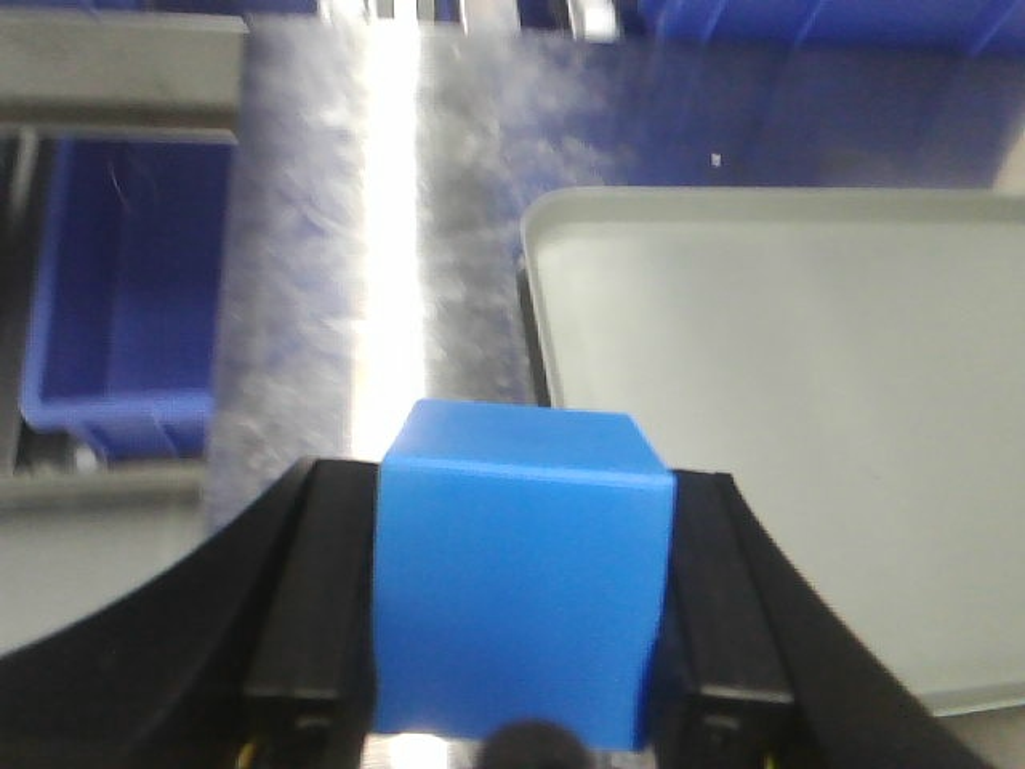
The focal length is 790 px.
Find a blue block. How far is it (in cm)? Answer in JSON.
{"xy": [524, 519], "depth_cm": 9.0}
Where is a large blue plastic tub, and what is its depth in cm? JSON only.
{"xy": [119, 351], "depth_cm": 92.0}
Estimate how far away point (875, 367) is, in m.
0.357
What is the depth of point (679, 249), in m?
0.380
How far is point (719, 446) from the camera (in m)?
0.324
